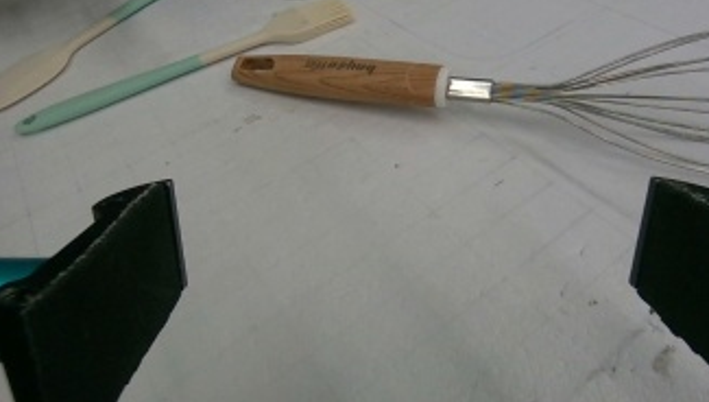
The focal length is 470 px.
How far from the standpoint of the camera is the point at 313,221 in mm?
196

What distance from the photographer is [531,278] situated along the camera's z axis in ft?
0.553

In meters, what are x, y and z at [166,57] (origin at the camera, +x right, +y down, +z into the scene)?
(-0.118, -0.090, 0.292)

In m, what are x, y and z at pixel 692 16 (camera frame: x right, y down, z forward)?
(0.189, -0.103, 0.258)

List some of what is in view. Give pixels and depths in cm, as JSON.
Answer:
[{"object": "wood-handled whisk", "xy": [352, 81], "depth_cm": 22.6}, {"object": "mint-handled spatula", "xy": [57, 55], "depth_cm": 30.6}, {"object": "mint-handled pastry brush", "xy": [164, 73], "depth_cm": 27.2}]

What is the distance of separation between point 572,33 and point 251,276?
217mm

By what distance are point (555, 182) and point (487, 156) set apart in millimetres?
30

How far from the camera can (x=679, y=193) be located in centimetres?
7.4

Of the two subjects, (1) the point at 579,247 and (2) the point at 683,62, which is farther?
(2) the point at 683,62

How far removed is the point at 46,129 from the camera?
258 millimetres

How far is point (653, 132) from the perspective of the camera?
8.10 inches

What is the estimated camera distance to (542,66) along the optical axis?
244mm

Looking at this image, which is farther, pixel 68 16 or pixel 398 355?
pixel 68 16

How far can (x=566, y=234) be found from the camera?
17.8 centimetres

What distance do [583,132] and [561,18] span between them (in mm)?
98

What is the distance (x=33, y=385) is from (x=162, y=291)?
2.9cm

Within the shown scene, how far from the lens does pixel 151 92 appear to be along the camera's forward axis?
269mm
